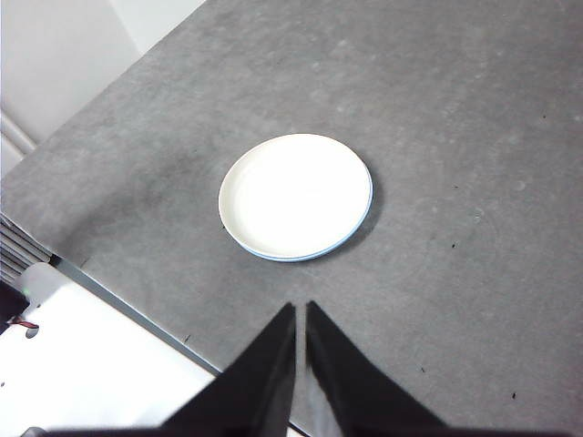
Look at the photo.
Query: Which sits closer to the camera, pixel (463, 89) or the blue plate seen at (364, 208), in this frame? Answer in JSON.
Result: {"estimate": "blue plate seen at (364, 208)"}
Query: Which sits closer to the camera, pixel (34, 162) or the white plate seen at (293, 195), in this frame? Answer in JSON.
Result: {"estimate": "white plate seen at (293, 195)"}
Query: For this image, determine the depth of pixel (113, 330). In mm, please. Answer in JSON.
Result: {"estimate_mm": 519}
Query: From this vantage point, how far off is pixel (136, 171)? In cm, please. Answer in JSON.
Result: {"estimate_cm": 68.4}
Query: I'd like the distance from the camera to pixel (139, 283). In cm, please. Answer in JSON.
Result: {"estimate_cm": 55.1}
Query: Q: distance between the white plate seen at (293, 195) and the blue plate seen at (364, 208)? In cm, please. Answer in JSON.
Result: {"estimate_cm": 10.6}
